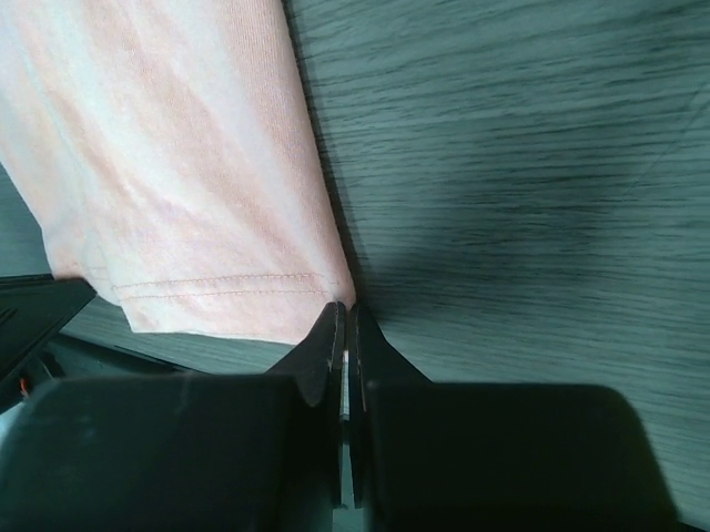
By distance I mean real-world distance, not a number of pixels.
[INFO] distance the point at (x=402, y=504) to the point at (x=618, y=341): 0.101 m
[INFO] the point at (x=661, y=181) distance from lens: 0.089 m
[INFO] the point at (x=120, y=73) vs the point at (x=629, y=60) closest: the point at (x=629, y=60)
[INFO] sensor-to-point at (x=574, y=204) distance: 0.100 m
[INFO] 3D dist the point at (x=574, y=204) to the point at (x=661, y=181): 0.017 m
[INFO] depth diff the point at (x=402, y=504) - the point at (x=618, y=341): -0.079 m
